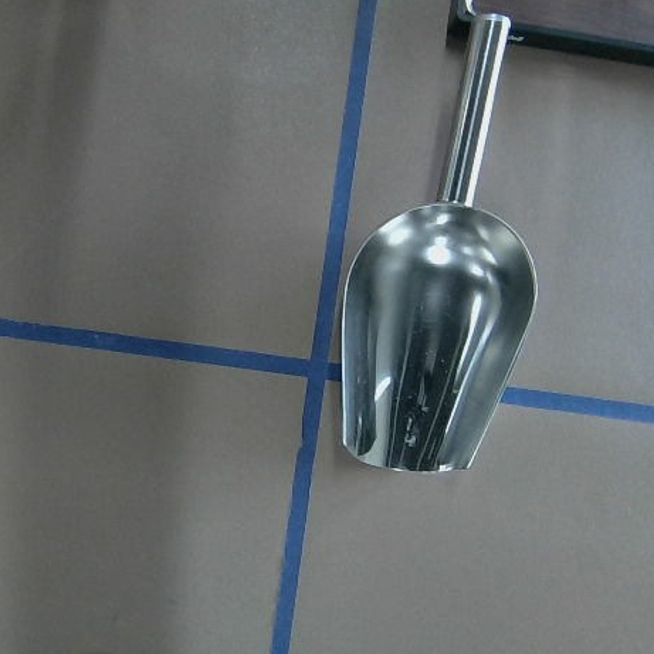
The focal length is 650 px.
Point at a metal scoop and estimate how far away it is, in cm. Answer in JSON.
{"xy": [440, 298], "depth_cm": 34.5}
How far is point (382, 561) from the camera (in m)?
0.37
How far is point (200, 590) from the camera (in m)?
0.37
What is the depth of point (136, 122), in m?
0.37
